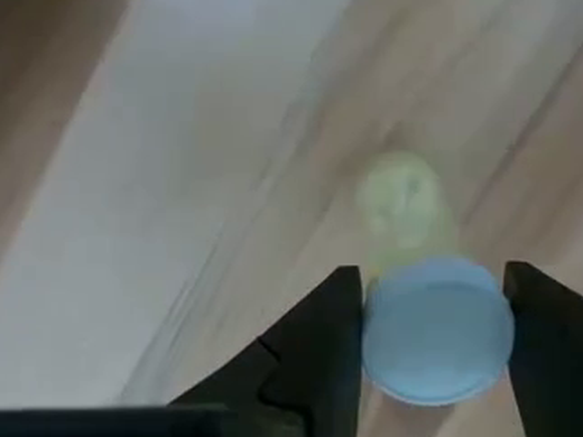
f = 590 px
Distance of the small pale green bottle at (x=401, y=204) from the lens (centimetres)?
15.3 centimetres
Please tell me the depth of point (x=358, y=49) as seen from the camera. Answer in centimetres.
14.1 centimetres
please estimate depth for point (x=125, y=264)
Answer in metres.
0.165 metres
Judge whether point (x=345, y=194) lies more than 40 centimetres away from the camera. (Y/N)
N
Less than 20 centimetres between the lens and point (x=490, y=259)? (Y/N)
Y
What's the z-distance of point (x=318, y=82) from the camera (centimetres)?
14.5 centimetres
